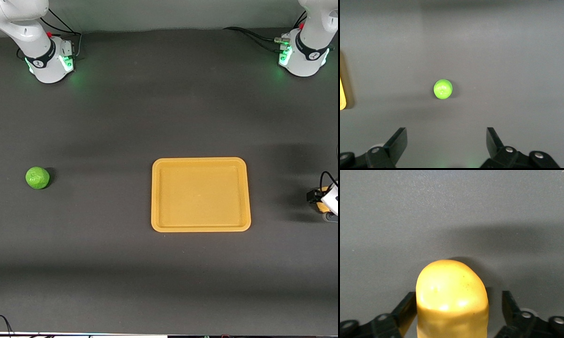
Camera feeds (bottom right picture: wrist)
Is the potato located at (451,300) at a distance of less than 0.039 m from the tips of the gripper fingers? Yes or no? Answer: No
